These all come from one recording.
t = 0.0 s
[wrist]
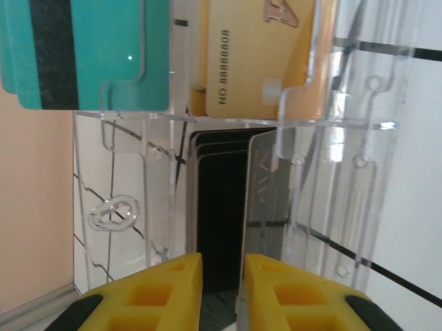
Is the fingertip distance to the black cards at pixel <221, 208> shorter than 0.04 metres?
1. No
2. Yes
2
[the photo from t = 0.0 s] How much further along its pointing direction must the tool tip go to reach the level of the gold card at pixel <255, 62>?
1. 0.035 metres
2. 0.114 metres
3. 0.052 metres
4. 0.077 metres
1
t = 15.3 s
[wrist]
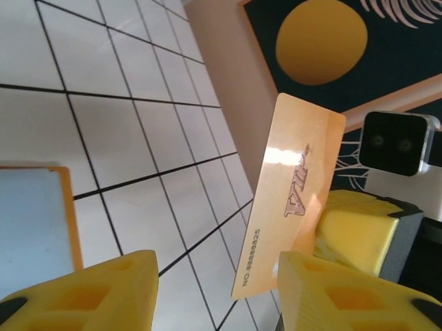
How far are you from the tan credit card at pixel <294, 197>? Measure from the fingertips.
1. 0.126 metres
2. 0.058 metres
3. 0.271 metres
2
